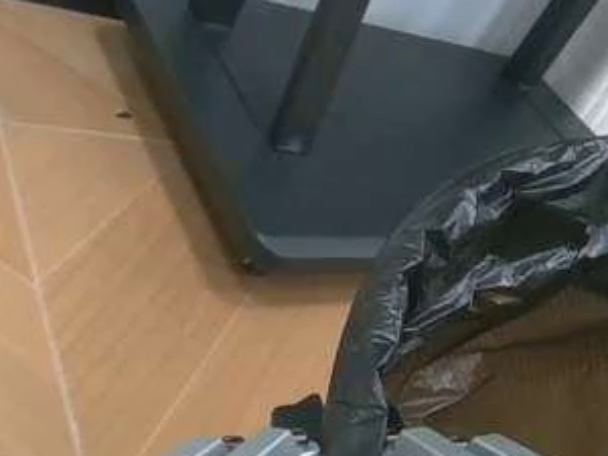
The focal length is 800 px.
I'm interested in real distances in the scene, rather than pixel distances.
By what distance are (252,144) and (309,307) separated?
15.8 centimetres

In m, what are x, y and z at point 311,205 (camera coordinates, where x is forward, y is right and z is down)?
(0.698, 0.006, -0.019)

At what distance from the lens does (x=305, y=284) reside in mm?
762

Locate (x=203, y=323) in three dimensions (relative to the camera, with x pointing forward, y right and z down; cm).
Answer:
(66.4, -8.3, 7.9)

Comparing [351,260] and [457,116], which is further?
[457,116]

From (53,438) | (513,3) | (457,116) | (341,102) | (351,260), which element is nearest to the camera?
(53,438)

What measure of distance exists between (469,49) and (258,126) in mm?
555

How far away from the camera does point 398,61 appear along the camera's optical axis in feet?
3.406

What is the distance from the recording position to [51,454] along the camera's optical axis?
512 millimetres

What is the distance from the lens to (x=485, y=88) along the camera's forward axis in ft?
3.633

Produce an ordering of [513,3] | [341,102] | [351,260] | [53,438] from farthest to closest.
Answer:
[513,3]
[341,102]
[351,260]
[53,438]

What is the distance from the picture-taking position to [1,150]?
701mm

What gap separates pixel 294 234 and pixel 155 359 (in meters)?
0.151

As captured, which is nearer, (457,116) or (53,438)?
(53,438)

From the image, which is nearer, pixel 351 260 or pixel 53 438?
pixel 53 438

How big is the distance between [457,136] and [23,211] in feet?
1.686

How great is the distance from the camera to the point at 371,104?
90.5 cm

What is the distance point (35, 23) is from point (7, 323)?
0.431 m

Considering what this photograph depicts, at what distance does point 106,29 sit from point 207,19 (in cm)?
14.5

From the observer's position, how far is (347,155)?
794 mm

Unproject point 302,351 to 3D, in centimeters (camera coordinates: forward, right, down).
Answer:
(69.8, -0.1, 10.8)

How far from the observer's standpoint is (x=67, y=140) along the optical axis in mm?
755

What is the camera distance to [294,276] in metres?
0.763
